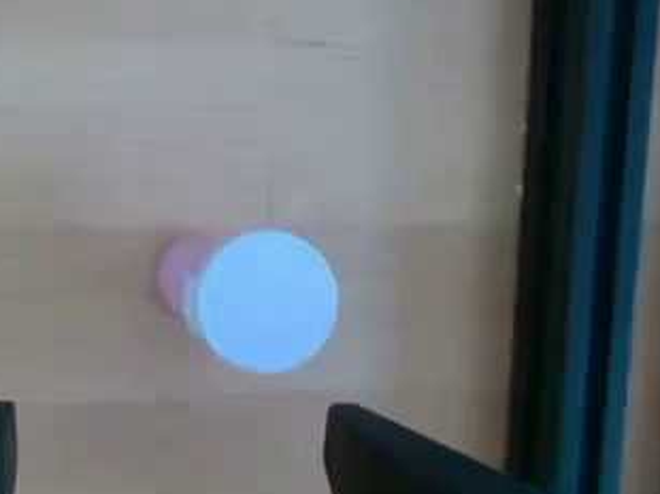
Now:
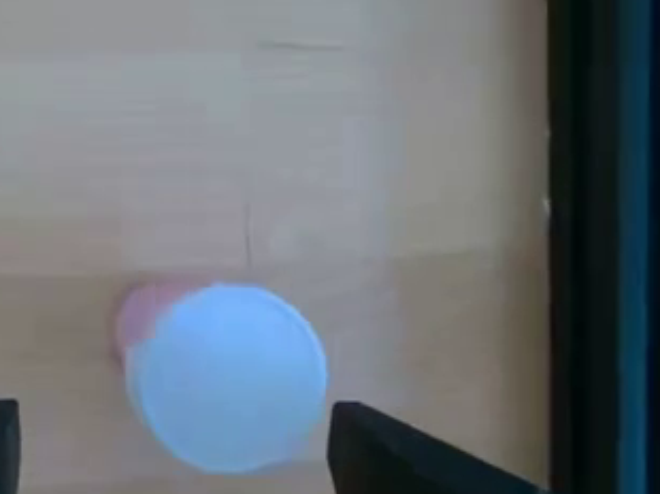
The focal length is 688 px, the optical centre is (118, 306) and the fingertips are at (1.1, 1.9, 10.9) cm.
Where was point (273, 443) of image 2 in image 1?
[302, 353]
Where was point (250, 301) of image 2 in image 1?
[286, 244]
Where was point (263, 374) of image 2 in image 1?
[292, 299]
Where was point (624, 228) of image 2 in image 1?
[580, 213]
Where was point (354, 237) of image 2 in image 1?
[356, 208]
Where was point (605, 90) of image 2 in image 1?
[572, 97]
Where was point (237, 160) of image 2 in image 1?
[262, 136]
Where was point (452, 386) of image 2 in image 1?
[433, 338]
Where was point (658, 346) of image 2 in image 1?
[601, 313]
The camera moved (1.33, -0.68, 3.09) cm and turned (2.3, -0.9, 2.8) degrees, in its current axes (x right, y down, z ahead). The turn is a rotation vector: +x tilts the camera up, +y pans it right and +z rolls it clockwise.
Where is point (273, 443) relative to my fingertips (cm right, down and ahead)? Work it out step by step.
In image 1: (302, 353)
Lens distortion: small
Corrected for the turn = (302, 353) rotated by (-2.3, 0.9, -2.8) degrees = (317, 372)
Disparity in y = 372 - 443 = -71 px
Pixels from centre = 372 - 306 = 66 px
Depth = (focal length × move down - pixels from centre × move ahead) / disparity = (688 × (-0.68) - 66 × 3.09) / (-71) = (-467.84 - 203.94) / (-71) = -671.78 / (-71) = 9.5 cm
Right of the camera = (x - centre x) × depth / focal length = (273 - 118) × 9.5 / 688 = 2.1 cm
Down from the camera = (y - centre y) × depth / focal length = (443 - 306) × 9.5 / 688 = 1.9 cm
From the fingertips = (right, down, depth) - fingertips = (2.1, 1.9, 9.5) - (1.1, 1.9, 10.9) = (1.0, 0.0, -1.4) cm
Between the fingers? yes
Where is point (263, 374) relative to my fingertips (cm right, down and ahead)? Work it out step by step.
In image 1: (292, 299)
Lens distortion: small
Corrected for the turn = (292, 299) rotated by (-2.3, 0.9, -2.8) degrees = (304, 318)
Disparity in y = 318 - 374 = -56 px
Pixels from centre = 318 - 306 = 12 px
Depth = (focal length × move down - pixels from centre × move ahead) / disparity = (688 × (-0.68) - 12 × 3.09) / (-56) = (-467.84 - 37.08) / (-56) = -504.92 / (-56) = 9.0 cm
Right of the camera = (x - centre x) × depth / focal length = (263 - 118) × 9.0 / 688 = 1.9 cm
Down from the camera = (y - centre y) × depth / focal length = (374 - 306) × 9.0 / 688 = 0.9 cm
From the fingertips = (right, down, depth) - fingertips = (1.9, 0.9, 9.0) - (1.1, 1.9, 10.9) = (0.8, -1.0, -1.9) cm
Between the fingers? maybe
